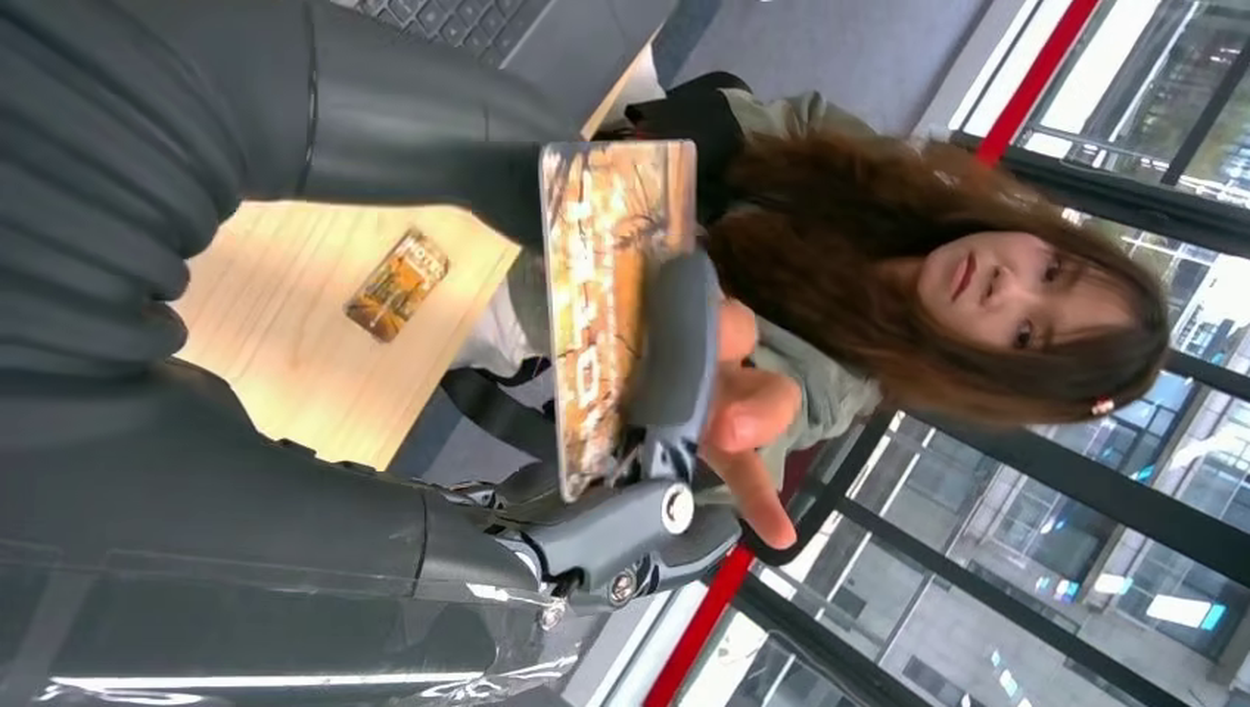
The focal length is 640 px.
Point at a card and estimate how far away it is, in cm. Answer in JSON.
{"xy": [410, 273], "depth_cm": 55.6}
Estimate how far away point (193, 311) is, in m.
0.437
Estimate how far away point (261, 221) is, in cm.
44.3
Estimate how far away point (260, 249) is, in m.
0.452
